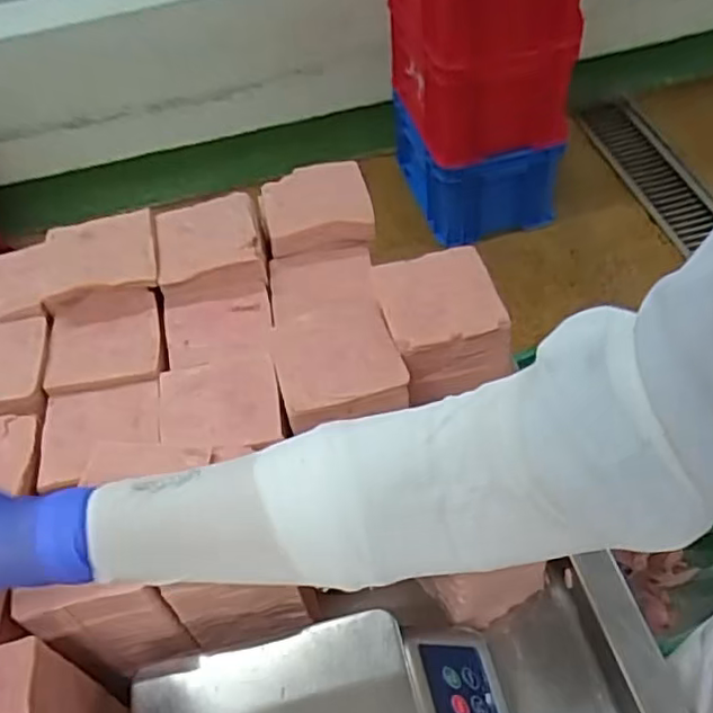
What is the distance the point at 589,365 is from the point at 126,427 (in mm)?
361

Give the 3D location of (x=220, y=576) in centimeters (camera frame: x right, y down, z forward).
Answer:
(-7.0, 11.6, 35.5)

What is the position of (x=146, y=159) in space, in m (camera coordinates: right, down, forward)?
(-0.610, -0.541, 2.255)

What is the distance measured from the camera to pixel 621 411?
0.276 metres

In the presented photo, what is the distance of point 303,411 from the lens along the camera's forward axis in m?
0.502

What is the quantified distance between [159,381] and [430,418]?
11.24 inches

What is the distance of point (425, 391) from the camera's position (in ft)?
1.857

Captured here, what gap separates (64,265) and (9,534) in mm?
323

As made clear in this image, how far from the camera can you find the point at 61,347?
0.600 m

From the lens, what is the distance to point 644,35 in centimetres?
237.2

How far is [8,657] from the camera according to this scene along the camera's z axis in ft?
1.353

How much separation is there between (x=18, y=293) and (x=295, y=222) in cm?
23.9

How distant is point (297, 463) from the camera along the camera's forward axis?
1.136 feet

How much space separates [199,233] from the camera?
643 millimetres

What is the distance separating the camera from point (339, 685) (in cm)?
43.8

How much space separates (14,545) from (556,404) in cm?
26.9

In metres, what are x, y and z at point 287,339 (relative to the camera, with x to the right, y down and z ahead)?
(-0.051, -0.006, 0.551)

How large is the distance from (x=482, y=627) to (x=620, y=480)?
0.343 m
